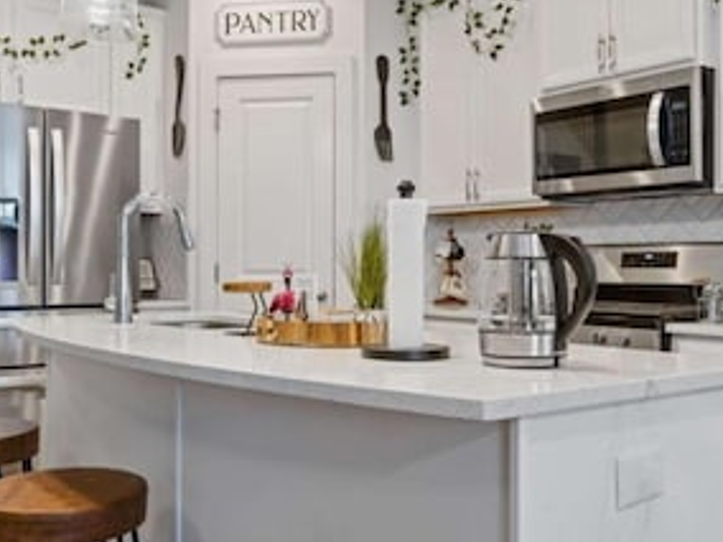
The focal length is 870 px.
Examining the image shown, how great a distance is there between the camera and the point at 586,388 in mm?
1384

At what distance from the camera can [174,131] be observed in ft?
15.4

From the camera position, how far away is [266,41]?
4.56 metres

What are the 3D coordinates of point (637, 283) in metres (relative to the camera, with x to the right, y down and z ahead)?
(1.17, 0.05, 3.76)

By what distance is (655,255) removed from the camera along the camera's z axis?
12.2 ft

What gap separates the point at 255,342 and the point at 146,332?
0.43m

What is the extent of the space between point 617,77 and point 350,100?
1444 millimetres

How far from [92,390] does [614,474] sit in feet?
5.21

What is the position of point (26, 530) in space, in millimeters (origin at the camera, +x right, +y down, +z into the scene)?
(-685, 531, 1765)

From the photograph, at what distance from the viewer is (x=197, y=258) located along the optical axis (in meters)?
4.63

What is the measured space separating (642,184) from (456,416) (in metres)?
2.44

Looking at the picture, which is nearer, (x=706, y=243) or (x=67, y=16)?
(x=67, y=16)

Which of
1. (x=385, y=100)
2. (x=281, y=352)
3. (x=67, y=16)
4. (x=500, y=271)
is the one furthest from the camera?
(x=385, y=100)

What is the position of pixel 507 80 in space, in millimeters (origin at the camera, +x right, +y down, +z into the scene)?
(690, -904, 4166)

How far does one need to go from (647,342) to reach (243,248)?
2.15 meters

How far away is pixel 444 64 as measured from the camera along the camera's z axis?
445 cm

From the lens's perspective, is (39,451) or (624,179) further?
(624,179)

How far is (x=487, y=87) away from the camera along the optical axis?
4.26m

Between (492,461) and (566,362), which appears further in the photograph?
(566,362)

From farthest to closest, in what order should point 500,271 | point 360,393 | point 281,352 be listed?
point 281,352, point 500,271, point 360,393

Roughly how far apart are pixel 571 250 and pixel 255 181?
3143 millimetres

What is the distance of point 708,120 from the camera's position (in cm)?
329

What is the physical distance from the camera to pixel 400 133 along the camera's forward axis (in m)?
4.60
